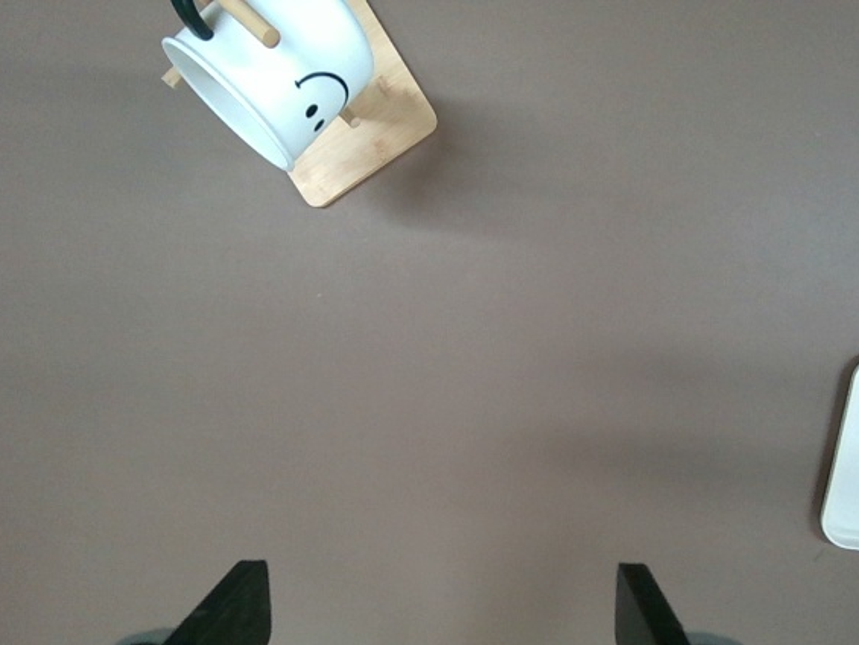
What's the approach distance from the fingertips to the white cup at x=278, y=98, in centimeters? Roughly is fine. 18 centimeters.
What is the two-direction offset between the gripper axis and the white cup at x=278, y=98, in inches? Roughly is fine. Left by 4 inches, then up by 8 inches.
